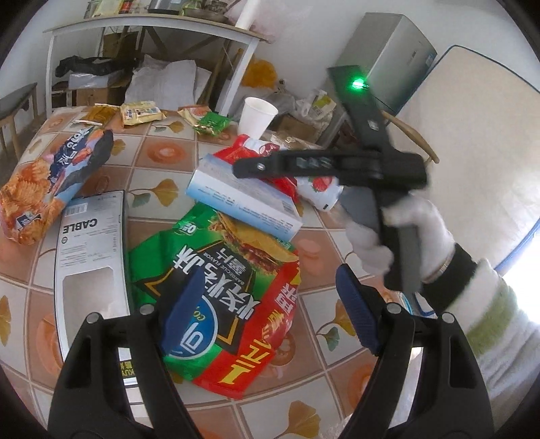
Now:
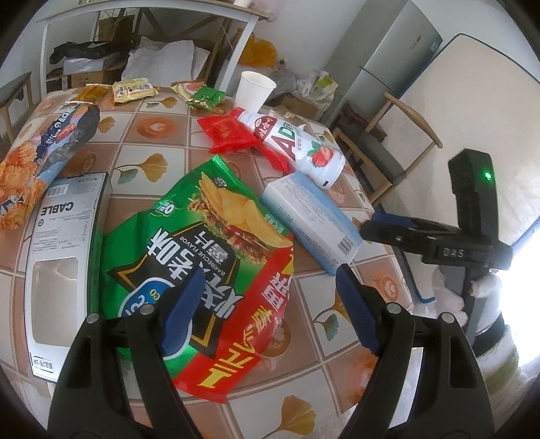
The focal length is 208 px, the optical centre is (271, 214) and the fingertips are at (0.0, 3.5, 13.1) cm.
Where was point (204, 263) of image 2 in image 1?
[226, 275]
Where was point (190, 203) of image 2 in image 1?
[210, 224]
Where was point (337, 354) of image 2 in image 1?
[338, 363]
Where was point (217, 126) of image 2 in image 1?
[224, 153]
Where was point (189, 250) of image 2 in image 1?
[212, 264]
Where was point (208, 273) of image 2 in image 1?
[230, 283]
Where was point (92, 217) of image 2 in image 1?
[120, 230]
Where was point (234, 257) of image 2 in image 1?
[251, 269]
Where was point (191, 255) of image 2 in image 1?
[214, 268]
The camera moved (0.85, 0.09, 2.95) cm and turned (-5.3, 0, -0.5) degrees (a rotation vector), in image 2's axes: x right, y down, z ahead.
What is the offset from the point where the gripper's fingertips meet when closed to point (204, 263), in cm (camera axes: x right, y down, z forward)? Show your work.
In image 1: (226, 275)
Lens distortion: small
With the camera's turn undone = (226, 275) rotated by (5.3, 0, 0.5) degrees = (227, 254)
Shift in x = 227 − 204 = 23 px
Pixels from centre = 227 − 271 = -44 px
Depth = (focal length × move right − pixels from centre × move ahead) ÷ shift = (208 × 0.85 − (-44) × 2.95) ÷ 23 = (176.8 − (-129.8)) ÷ 23 = 306.6 ÷ 23 = 13.3 cm
Right of the camera ≈ -4.6 cm
Down from the camera ≈ 3.3 cm
Offset = (right, down, depth) − fingertips = (-4.6, 3.3, 13.3) − (0.0, 3.5, 13.1) = (-4.6, -0.2, 0.2) cm
Between the fingers? maybe
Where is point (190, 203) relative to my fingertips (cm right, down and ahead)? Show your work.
In image 1: (210, 224)
Lens distortion: too large to triangulate
Estimated depth ≈ 16.3 cm
Right of the camera ≈ -6.7 cm
Down from the camera ≈ -0.9 cm
Offset = (right, down, depth) − fingertips = (-6.7, -0.9, 16.3) − (0.0, 3.5, 13.1) = (-6.7, -4.4, 3.2) cm
Between the fingers? no
